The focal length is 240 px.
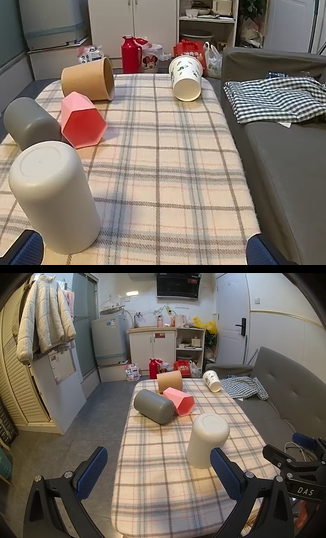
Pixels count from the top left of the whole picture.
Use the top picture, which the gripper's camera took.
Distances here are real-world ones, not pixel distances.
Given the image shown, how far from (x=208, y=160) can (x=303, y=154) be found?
0.50 metres

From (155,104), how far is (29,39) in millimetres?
1841

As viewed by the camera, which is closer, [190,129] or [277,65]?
[190,129]

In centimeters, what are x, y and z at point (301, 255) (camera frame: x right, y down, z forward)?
(30.2, 24.8, 41.0)

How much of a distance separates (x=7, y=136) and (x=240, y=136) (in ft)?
2.38

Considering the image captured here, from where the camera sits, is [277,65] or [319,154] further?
[277,65]

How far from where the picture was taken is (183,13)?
1906 mm

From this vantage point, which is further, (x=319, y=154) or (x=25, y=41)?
(x=25, y=41)

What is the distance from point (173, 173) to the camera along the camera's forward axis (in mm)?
318

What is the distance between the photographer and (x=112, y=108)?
45.2 cm

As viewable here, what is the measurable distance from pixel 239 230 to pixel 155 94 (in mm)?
327

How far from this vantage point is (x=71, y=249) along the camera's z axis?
0.694 ft

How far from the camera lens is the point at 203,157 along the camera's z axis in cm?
34.5

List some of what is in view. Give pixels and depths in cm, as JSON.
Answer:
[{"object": "checked cloth", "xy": [284, 99], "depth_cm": 86.5}]

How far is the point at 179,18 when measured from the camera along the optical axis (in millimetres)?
1818

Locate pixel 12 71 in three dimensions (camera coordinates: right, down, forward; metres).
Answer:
(-1.165, -0.518, 1.615)

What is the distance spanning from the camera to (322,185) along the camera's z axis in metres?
0.56

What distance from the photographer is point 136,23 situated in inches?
71.27
